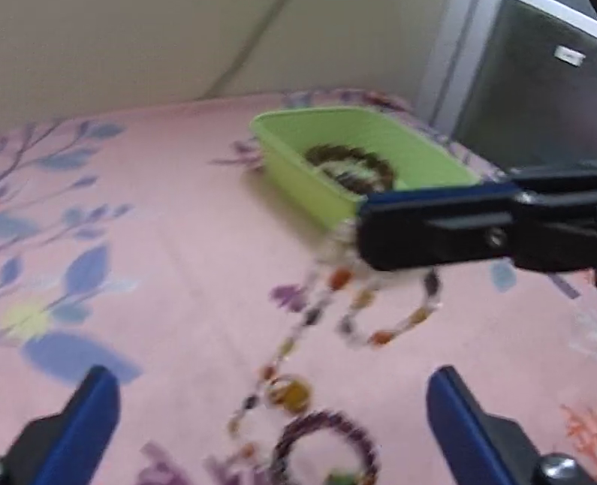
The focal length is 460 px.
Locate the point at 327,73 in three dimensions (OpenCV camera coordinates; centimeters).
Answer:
(4.3, -24.4, 63.8)

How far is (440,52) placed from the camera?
0.726 m

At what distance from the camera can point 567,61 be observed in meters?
0.572

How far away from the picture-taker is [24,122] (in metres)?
0.422

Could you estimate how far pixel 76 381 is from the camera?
0.229m

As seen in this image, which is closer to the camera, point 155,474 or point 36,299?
point 155,474

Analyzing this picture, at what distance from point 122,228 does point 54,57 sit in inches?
8.67

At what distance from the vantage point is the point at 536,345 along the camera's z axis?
340 millimetres

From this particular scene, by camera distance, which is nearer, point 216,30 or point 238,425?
point 238,425

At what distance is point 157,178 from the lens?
41.0 cm

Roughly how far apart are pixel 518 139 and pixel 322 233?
475 mm

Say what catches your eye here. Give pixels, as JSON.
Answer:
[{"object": "green tray", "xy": [287, 138]}, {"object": "dark bead bracelet", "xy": [325, 453]}]

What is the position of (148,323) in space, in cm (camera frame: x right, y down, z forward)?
(-9.3, 5.1, 27.4)

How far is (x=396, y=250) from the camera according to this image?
0.435 feet

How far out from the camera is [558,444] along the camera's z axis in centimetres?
26.7

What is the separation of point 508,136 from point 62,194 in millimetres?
656

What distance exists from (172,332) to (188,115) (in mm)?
330

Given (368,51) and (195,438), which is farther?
(368,51)
